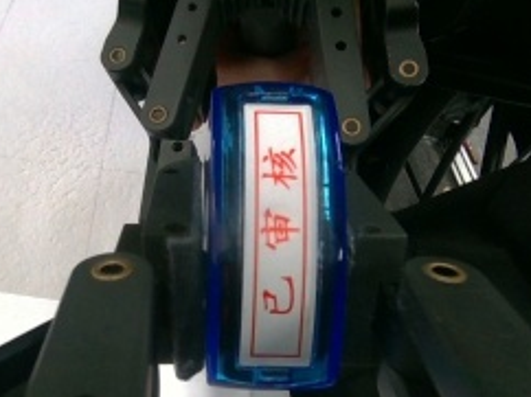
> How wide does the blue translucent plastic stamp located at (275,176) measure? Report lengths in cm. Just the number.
2.5
